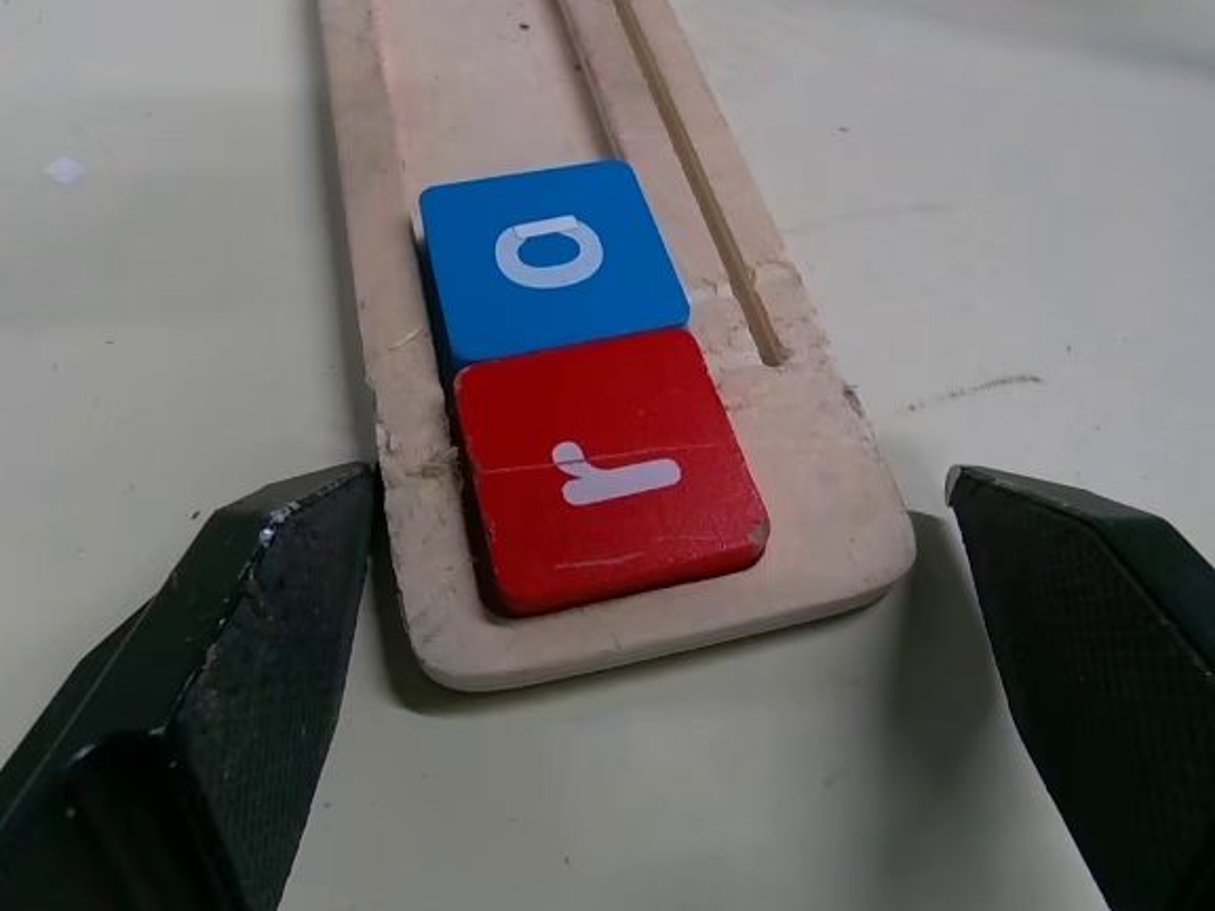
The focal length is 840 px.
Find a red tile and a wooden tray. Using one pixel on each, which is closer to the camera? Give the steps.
Red tile: at (606, 462), depth ≈ 9.4 cm
Wooden tray: at (494, 49), depth ≈ 14.8 cm
Comparison: 9.4 < 14.8
Closer: red tile
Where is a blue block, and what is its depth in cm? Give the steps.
Pixel: (551, 260)
Edges: (435, 278), (661, 237)
Size in the image = √((661 - 435)² + (278 - 237)²) = 230 px
Actual size ≈ 3.0 cm
Distance from the camera = focal length × actual size / size in the image = 840 × 3.0 / 230 = 11.0 cm
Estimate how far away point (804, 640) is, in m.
0.10
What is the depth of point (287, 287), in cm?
11.8
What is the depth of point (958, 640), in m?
0.10
